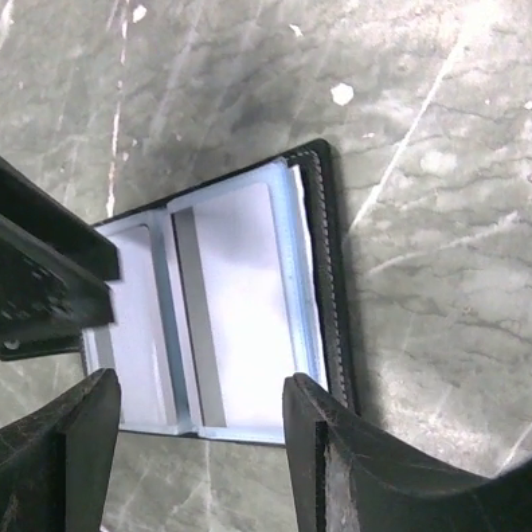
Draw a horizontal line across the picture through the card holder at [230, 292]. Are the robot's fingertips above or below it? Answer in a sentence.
In the picture, the robot's fingertips are below the card holder at [230, 292].

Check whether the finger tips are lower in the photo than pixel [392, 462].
No.

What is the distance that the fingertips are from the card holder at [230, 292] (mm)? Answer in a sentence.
The distance separating the card holder at [230, 292] from the fingertips is 54 mm.

